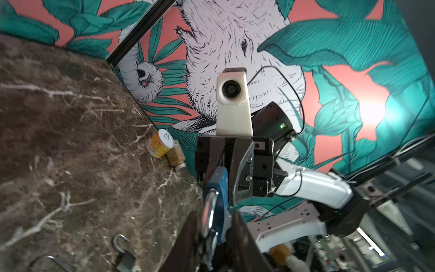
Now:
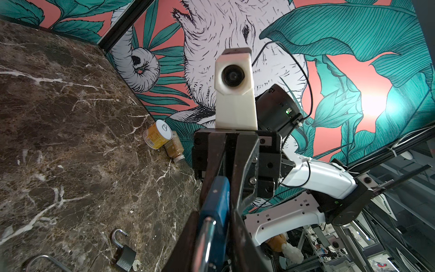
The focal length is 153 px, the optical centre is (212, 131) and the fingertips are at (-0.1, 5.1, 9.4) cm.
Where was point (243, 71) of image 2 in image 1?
[240, 86]
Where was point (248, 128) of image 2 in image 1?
[245, 134]
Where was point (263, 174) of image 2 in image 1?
[258, 175]
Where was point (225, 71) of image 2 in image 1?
[224, 85]
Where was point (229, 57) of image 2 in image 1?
[228, 74]
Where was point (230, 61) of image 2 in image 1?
[229, 77]
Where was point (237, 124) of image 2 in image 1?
[235, 131]
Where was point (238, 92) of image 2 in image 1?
[235, 102]
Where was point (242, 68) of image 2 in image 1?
[238, 83]
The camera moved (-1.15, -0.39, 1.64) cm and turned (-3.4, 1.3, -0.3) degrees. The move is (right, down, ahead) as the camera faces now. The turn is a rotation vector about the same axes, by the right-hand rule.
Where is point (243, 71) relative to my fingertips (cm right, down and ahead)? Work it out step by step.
Same point in image 1: (240, 86)
Lens distortion: small
With the camera's turn undone = (240, 86) rotated by (3.4, -1.3, 0.3) degrees = (237, 76)
Parallax in x = 237 - 243 = -6 px, too small to triangulate
Depth ≈ 14.6 cm
Right of the camera ≈ 3.0 cm
Down from the camera ≈ -5.3 cm
Offset = (right, down, depth) - fingertips = (3.0, -5.3, 14.6) - (-0.1, 5.1, 9.4) = (3.1, -10.4, 5.2) cm
If I closed now, would that point be between the fingertips? no
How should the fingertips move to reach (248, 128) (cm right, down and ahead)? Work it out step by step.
Same point in image 1: (245, 134)
Lens distortion: small
With the camera's turn undone = (245, 134) rotated by (3.4, -1.3, 0.3) degrees = (241, 125)
Parallax in x = 241 - 248 = -7 px, too small to triangulate
Depth ≈ 17.1 cm
Right of the camera = (x - centre x) × depth / focal length = (248 - 212) × 17.1 / 153 = 4.0 cm
Down from the camera = (y - centre y) × depth / focal length = (128 - 131) × 17.1 / 153 = -0.3 cm
Offset = (right, down, depth) - fingertips = (4.0, -0.3, 17.1) - (-0.1, 5.1, 9.4) = (4.1, -5.4, 7.7) cm
If I closed now, would that point be between the fingertips? no
